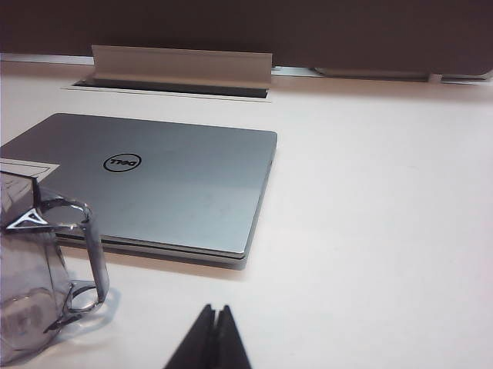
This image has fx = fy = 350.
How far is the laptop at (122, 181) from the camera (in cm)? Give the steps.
Real span ~ 23.4 cm
Opposite edges: (46, 171), (262, 201)
Span in pixels = sqrt((262 - 46)**2 + (201 - 171)**2) = 218 px
Depth = focal length * real span / span in pixels = 350 * 23.4 / 218 = 37.6 cm
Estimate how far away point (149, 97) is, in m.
0.62
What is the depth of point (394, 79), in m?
0.70
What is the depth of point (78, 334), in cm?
24.2
